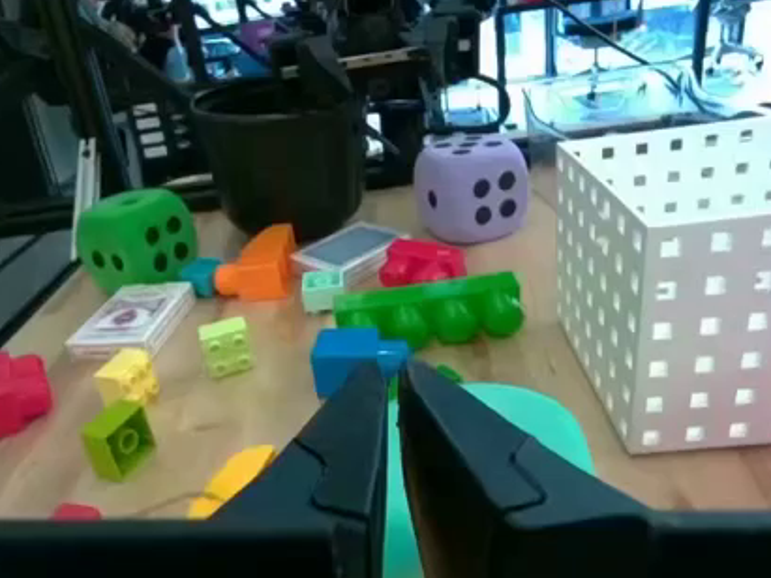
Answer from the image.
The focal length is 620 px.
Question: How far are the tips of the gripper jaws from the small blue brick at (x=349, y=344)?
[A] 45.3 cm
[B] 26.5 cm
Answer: [B]

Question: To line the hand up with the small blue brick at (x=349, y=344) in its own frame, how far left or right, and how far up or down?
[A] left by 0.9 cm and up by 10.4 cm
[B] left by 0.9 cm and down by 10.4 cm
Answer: [B]

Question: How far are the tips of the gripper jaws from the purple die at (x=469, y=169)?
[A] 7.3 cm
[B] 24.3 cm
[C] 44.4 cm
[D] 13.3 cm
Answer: [C]

